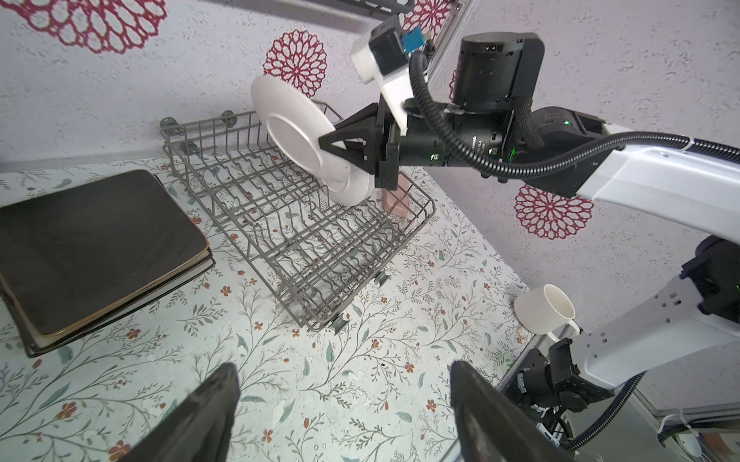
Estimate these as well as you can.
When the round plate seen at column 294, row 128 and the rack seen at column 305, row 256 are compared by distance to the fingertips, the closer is the round plate.
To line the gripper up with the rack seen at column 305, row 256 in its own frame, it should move 3.2 inches to the left and 7.7 inches down.
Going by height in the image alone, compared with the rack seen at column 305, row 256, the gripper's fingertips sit lower.
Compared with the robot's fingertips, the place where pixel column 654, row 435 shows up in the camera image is lower.
